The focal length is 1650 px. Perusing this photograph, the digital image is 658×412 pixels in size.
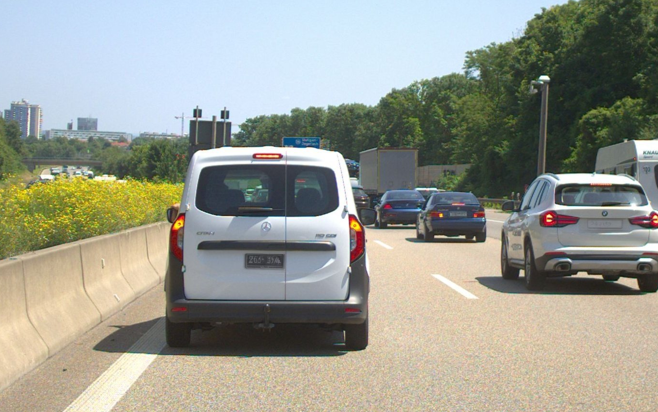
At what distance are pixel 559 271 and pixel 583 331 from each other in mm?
5626

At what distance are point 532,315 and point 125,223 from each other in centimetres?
514

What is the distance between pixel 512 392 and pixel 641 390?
3.35 feet

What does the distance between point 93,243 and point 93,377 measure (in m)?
5.03

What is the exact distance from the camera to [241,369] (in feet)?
43.4

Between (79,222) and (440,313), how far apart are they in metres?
4.39

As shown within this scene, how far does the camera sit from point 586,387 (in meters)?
12.3

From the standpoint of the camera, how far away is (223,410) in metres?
10.8

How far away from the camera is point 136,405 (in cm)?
1106

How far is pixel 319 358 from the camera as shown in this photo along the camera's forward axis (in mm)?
14148

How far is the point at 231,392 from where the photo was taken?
11.7 metres

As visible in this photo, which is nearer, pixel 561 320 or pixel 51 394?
pixel 51 394

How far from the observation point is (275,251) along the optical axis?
44.4ft

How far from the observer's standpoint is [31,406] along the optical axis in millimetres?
10967

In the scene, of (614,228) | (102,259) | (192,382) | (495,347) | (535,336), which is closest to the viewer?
(192,382)

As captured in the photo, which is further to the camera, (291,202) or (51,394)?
(291,202)

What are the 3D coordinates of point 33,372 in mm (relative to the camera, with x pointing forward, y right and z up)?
(12232, -2192, -1227)

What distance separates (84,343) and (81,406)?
4.13 metres

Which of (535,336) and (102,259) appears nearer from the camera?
(535,336)

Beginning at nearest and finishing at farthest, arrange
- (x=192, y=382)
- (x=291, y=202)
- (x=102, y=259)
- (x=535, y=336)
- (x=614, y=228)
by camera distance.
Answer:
(x=192, y=382) < (x=291, y=202) < (x=535, y=336) < (x=102, y=259) < (x=614, y=228)

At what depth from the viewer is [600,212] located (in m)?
22.2

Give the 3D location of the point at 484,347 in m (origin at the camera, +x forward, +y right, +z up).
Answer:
(15.26, 1.44, -1.30)

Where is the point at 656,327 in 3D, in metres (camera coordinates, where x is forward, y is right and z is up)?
(17.67, 3.52, -1.29)
